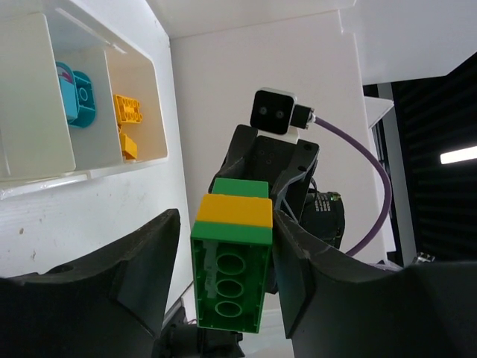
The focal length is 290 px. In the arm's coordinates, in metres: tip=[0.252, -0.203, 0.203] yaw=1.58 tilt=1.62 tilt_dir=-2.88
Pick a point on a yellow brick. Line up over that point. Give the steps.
Yellow brick: pixel (226, 209)
Spot straight below the gripper: left of the image
Error right in the image ≈ -0.013 m, after correcting for the viewing angle (in raw pixels, the point is right of the landing spot)
Error up in the image ≈ -0.011 m
Image right, in the arm's axes = (cos(yaw), sin(yaw)) = (cos(1.58), sin(1.58)) = (-0.009, 1.000)
Image up, in the arm's axes = (-sin(yaw), cos(yaw)) = (-1.000, -0.009)
Move = error right × image right + error up × image up = -0.013 × (-0.009, 1.000) + (-0.011) × (-1.000, -0.009) = (0.011, -0.013) m
Target = tip + move = (0.252, -0.203) + (0.011, -0.013) = (0.263, -0.216) m
Length of the move = √(0.011² + (-0.013)²) = 0.017 m
Lined up before moving (within 0.02 m)? 0.017 < 0.02, so yes
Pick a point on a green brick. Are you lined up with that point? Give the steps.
Green brick: pixel (229, 186)
Spot straight below the gripper: left of the image
Error right in the image ≈ -0.003 m
Error up in the image ≈ 0.021 m
Image right, in the arm's axes = (cos(yaw), sin(yaw)) = (cos(1.58), sin(1.58)) = (-0.009, 1.000)
Image up, in the arm's axes = (-sin(yaw), cos(yaw)) = (-1.000, -0.009)
Move = error right × image right + error up × image up = -0.003 × (-0.009, 1.000) + 0.021 × (-1.000, -0.009) = (-0.021, -0.003) m
Target = tip + move = (0.252, -0.203) + (-0.021, -0.003) = (0.231, -0.206) m
Length of the move = √((-0.021)² + (-0.003)²) = 0.021 m
Lined up (within 0.02 m)? 0.021 ≥ 0.02, so no
